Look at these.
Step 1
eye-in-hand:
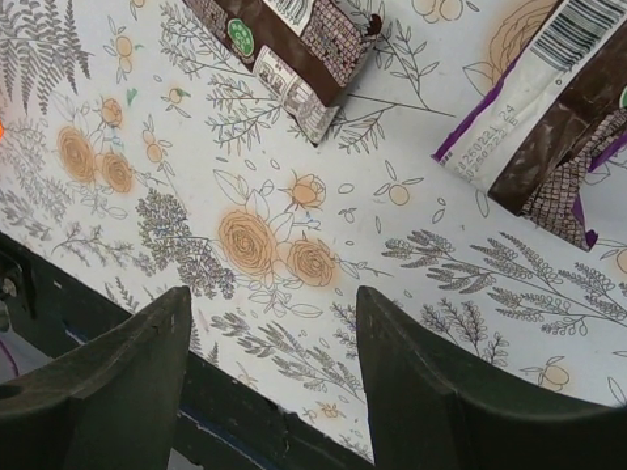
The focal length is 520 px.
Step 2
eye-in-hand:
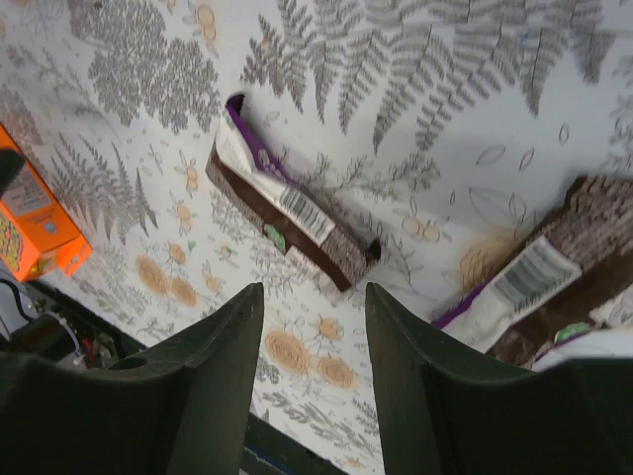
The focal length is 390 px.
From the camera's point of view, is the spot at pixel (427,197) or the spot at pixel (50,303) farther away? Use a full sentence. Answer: Between the spot at pixel (50,303) and the spot at pixel (427,197), the greater distance from the camera belongs to the spot at pixel (50,303).
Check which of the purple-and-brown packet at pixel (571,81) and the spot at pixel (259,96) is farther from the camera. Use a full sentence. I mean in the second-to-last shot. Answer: Of the purple-and-brown packet at pixel (571,81) and the spot at pixel (259,96), the more distant from the viewpoint is the spot at pixel (259,96).
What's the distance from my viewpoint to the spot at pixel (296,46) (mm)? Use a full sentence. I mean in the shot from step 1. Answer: The spot at pixel (296,46) appears at a camera distance of 202 mm.
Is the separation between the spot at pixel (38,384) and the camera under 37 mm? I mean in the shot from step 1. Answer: no
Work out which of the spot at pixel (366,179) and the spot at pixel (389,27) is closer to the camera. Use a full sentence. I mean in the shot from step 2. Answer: When the spot at pixel (366,179) and the spot at pixel (389,27) are compared by distance to the camera, the closer is the spot at pixel (389,27).
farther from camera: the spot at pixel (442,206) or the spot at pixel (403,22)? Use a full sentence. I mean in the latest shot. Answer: Of the spot at pixel (442,206) and the spot at pixel (403,22), the more remote from the camera is the spot at pixel (442,206).
